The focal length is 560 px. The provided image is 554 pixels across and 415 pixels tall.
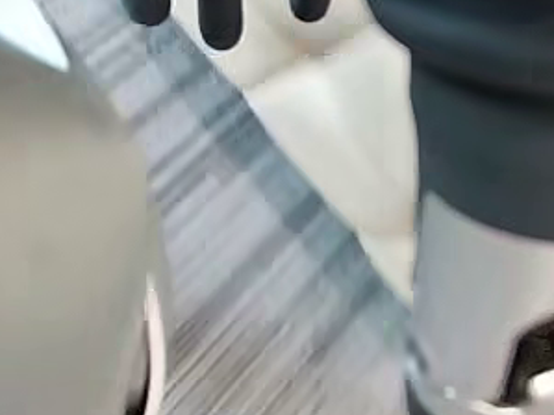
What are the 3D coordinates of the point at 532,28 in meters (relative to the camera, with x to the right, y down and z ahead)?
(0.026, -0.018, 0.055)

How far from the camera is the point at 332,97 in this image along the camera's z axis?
47.1 centimetres

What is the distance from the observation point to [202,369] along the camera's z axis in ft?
1.976

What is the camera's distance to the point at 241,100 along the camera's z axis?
635mm

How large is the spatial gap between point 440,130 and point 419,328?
3.6 centimetres

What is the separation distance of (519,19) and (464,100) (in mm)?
11

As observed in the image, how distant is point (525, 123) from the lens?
6.0 cm

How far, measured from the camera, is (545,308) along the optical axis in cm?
7.5

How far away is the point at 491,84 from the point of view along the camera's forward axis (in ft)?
0.197

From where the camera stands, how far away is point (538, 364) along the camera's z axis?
0.274ft

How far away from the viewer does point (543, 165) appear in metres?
0.062

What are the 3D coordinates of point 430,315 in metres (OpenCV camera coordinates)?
(0.023, 0.016, 0.087)

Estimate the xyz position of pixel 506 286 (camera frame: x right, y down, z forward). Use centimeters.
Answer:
(3.0, 1.0, 7.4)

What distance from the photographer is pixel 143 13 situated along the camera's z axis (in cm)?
16.3
